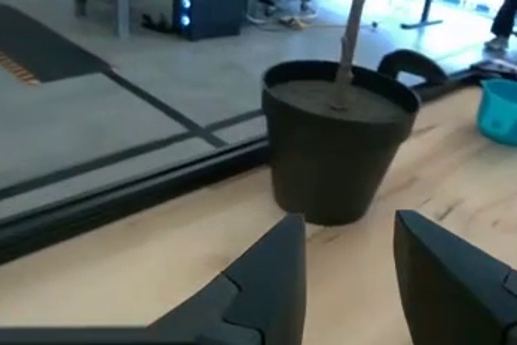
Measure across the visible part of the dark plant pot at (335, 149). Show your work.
Real size: about 9.7 cm
Edges: (266, 121), (390, 163)
Size in the image = sqrt((390 - 266)^2 + (163 - 121)^2) = 131 px
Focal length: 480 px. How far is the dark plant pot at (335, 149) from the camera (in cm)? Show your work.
Depth = focal length * real size / size in the image = 480 * 9.7 / 131 = 35.5 cm
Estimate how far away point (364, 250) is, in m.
0.36
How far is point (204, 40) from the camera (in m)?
3.53
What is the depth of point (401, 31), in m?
4.30
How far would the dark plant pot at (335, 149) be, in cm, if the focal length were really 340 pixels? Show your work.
Depth = focal length * real size / size in the image = 340 * 9.7 / 131 = 25.2 cm
